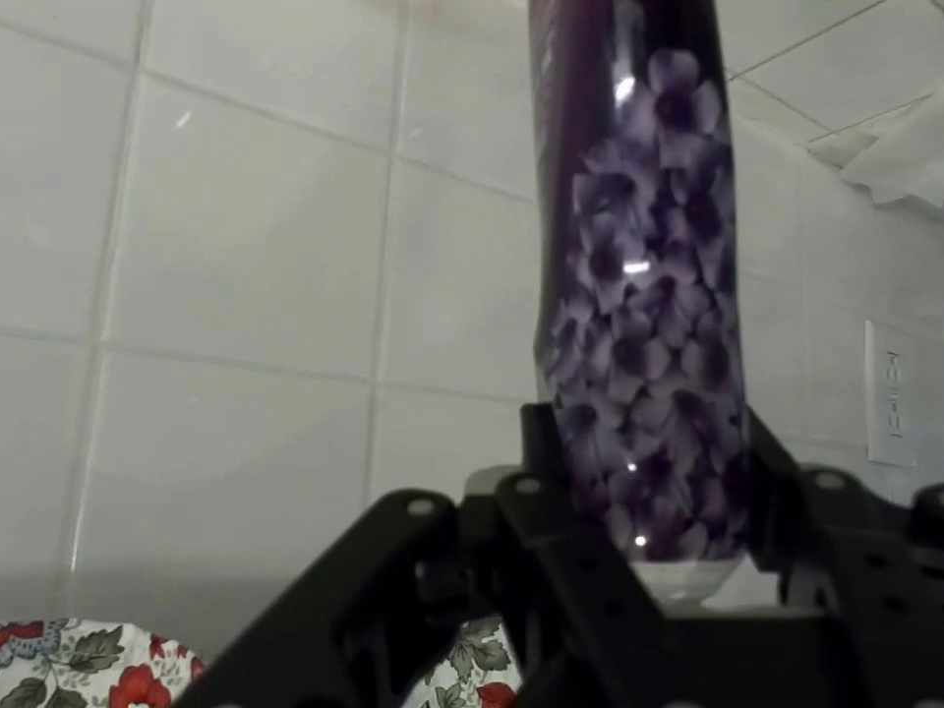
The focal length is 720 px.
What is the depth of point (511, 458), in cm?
36.3
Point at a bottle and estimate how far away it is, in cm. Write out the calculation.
Location: (639, 355)
Edge pixels: (542, 304), (735, 293)
Apparent size = sqrt((735 - 542)^2 + (304 - 293)^2) = 193 px
Physical size: about 3.9 cm
Distance = focal length * physical size / apparent size = 720 * 3.9 / 193 = 14.5 cm
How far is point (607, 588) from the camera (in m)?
0.092
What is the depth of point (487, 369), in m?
0.360
